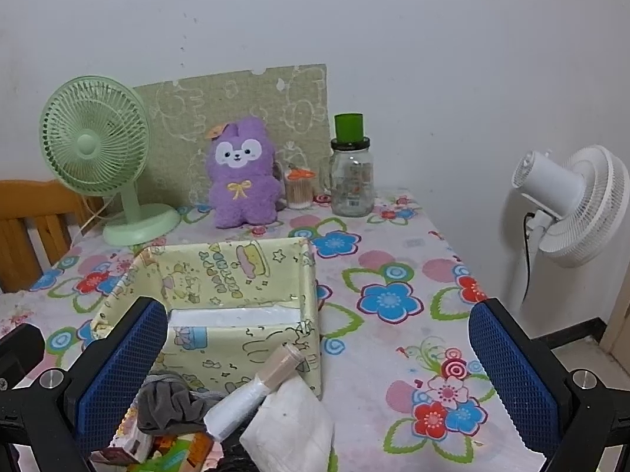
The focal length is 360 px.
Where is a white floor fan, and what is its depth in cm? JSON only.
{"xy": [580, 198], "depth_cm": 61.6}
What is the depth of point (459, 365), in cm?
31.0
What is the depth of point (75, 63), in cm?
65.6
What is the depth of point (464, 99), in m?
0.747
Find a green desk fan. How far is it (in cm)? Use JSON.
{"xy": [92, 124], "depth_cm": 49.9}
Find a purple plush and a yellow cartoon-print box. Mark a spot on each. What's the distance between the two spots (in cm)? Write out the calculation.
Purple plush: at (243, 193), depth ≈ 64.6 cm
Yellow cartoon-print box: at (237, 299), depth ≈ 40.6 cm
Gap across the image ≈ 13.2 cm
Depth gap = 64.6 − 40.6 = 24.0 cm
Straight-line distance = √(gap across the image² + depth gap²) = √(13.2² + 24.0²) = 27.4 cm
